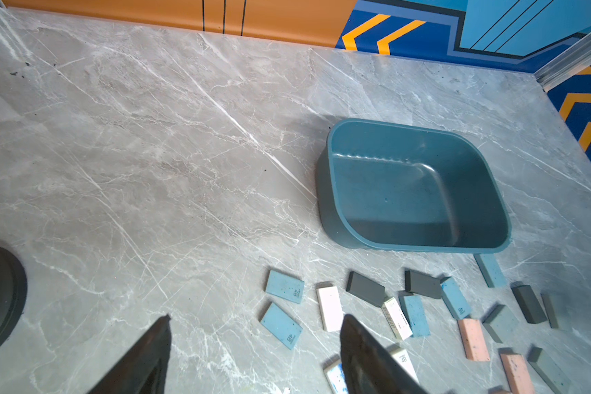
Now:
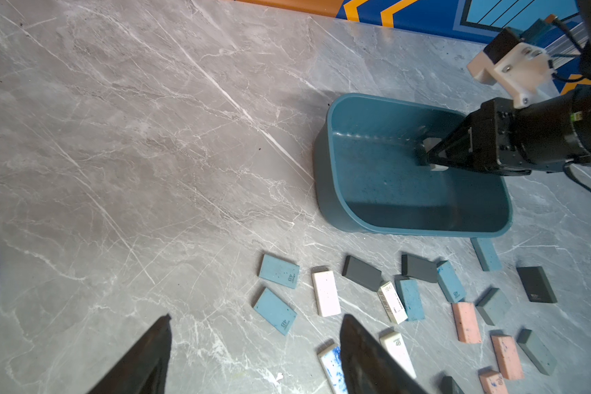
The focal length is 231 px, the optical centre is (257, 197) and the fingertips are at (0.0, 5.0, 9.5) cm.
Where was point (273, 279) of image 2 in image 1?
[279, 294]
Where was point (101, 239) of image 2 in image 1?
[119, 255]
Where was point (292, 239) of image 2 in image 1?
[297, 255]
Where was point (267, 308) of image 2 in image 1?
[274, 322]
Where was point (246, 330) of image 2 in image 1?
[253, 344]
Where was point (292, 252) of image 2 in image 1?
[297, 268]
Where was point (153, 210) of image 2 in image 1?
[166, 228]
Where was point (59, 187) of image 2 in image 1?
[83, 208]
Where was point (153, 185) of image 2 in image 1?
[167, 205]
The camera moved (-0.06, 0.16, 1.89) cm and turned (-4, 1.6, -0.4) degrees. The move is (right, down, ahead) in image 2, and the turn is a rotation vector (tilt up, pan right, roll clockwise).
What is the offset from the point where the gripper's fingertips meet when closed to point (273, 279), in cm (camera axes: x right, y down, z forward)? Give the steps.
Match in image 1: (279, 294)
Lens distortion: small
Corrected for the turn = (279, 294) rotated by (4, -1.6, 0.4) degrees = (271, 275)
Parallax in y = 275 − 279 = -4 px, too small to triangulate
Estimated depth ≈ 25.4 cm
Right of the camera ≈ 1.7 cm
Down from the camera ≈ 8.4 cm
From the fingertips = (right, down, depth) − fingertips = (1.7, 8.4, 25.4) − (0.0, 5.0, 9.5) = (1.7, 3.4, 15.9) cm
Between the fingers? no
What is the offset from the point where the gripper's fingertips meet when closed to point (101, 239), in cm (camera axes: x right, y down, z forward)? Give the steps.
Match in image 1: (119, 255)
Lens distortion: small
Corrected for the turn = (119, 255) rotated by (4, -1.6, 0.4) degrees = (112, 238)
Parallax in x = 112 − 101 = 11 px
Pixels from centre = 112 − 257 = -145 px
Depth = (focal length × move right − pixels from centre × move ahead) ÷ parallax = (231 × (-0.06) − (-145) × 1.89) ÷ 11 = (-13.86 − (-274.05)) ÷ 11 = 260.19 ÷ 11 = 23.7 cm
Right of the camera ≈ -16.1 cm
Down from the camera ≈ 4.0 cm
From the fingertips = (right, down, depth) − fingertips = (-16.1, 4.0, 23.7) − (0.0, 5.0, 9.5) = (-16.1, -1.0, 14.2) cm
Between the fingers? no
